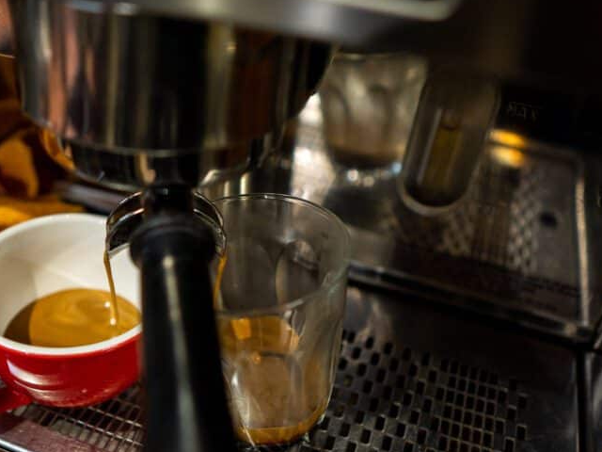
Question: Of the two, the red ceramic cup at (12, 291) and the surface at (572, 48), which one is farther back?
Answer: The red ceramic cup at (12, 291) is deeper.

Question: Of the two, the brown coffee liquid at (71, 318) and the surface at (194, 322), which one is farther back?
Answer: The brown coffee liquid at (71, 318) is deeper.

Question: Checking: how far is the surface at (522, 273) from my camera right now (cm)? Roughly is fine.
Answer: 49 cm or so.

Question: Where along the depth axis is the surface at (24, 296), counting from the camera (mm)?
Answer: It's about 463 mm away.

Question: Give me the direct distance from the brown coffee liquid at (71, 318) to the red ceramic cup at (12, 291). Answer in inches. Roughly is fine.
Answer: Just about 1 in.

